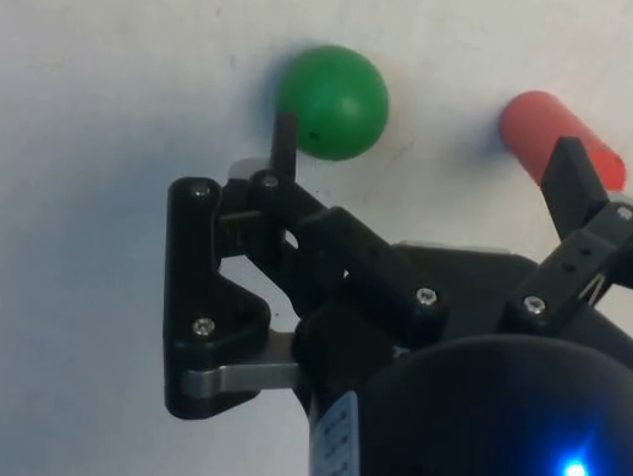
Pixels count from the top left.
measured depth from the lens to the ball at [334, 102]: 268 mm
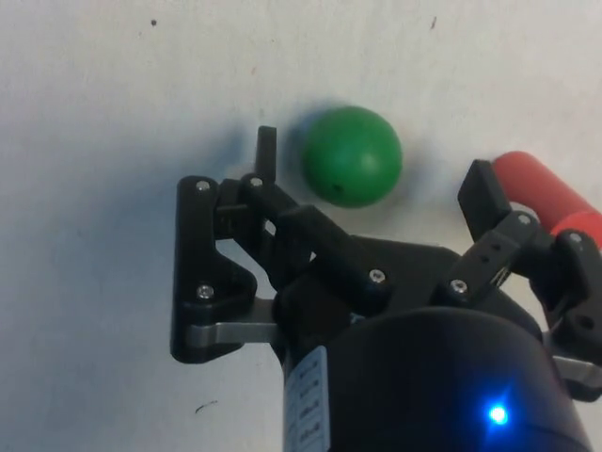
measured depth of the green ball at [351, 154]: 228 mm
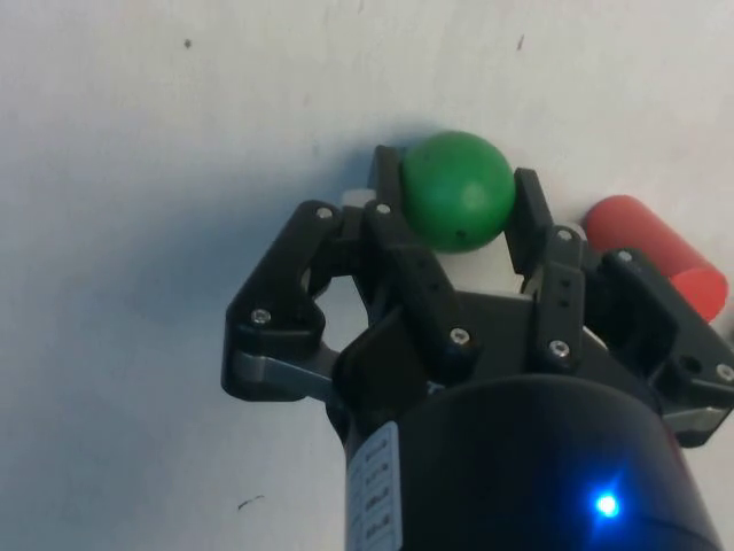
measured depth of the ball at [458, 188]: 217 mm
